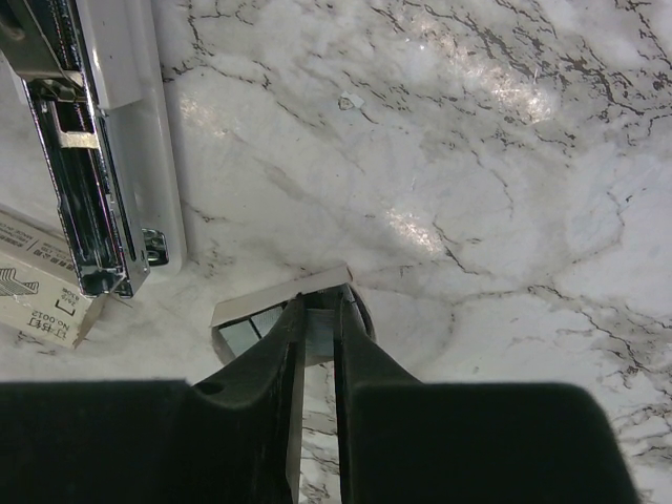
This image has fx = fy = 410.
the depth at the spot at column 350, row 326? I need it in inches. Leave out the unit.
4.5

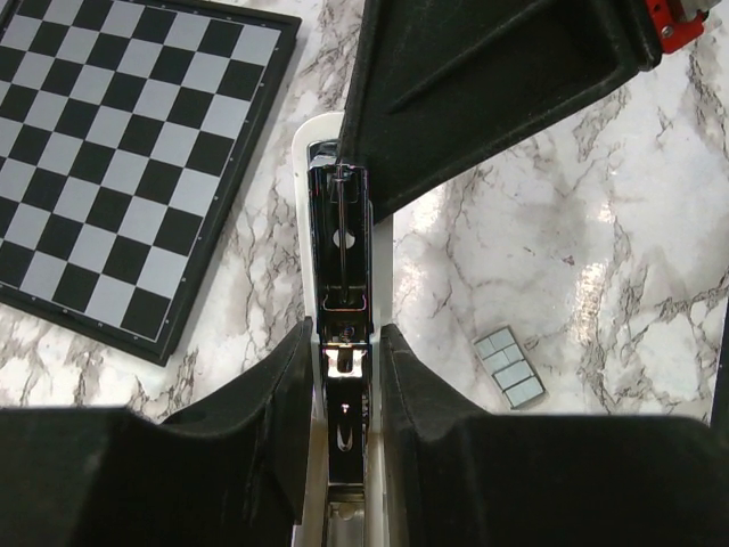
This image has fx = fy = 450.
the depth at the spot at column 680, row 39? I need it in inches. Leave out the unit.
3.6

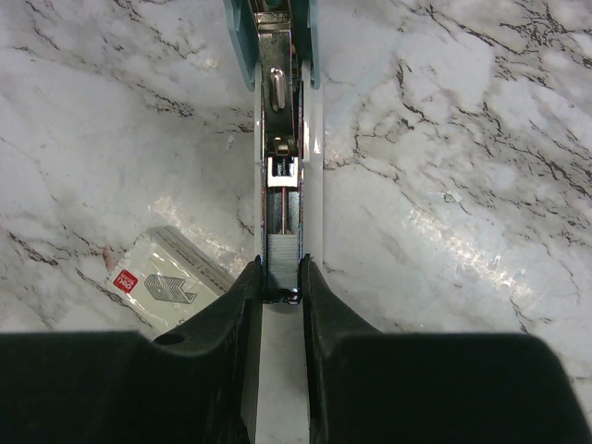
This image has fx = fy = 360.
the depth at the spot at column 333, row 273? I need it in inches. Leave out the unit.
6.4

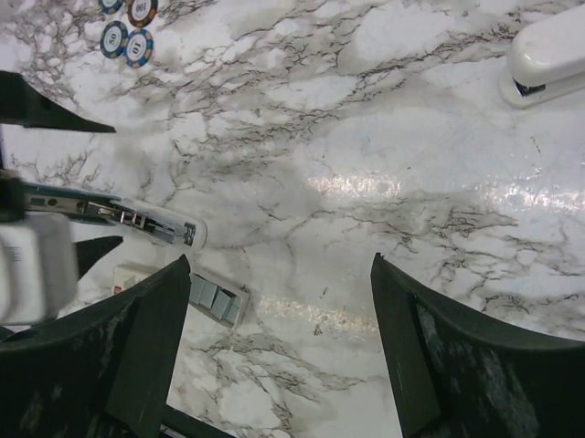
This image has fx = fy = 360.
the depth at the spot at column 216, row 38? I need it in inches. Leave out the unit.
12.7

